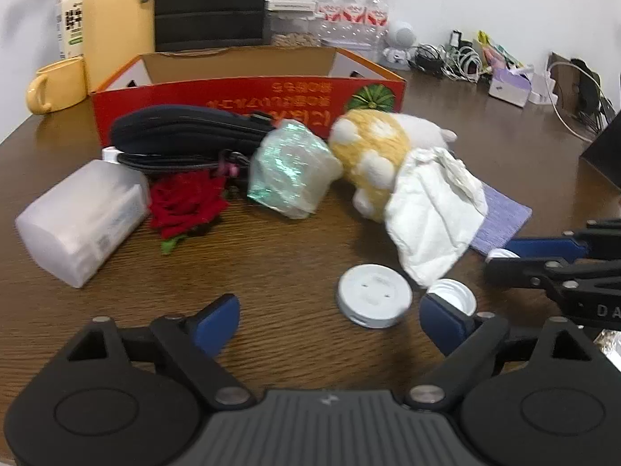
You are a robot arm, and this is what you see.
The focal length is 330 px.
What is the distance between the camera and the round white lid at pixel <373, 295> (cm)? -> Roughly 17.8 cm.
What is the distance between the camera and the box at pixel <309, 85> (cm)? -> Roughly 31.0 cm.
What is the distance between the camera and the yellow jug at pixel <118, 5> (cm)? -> Roughly 37.8 cm.
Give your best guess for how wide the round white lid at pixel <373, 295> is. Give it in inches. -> Roughly 1.6 in.
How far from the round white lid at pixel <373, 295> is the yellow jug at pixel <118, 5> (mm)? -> Roughly 570 mm.
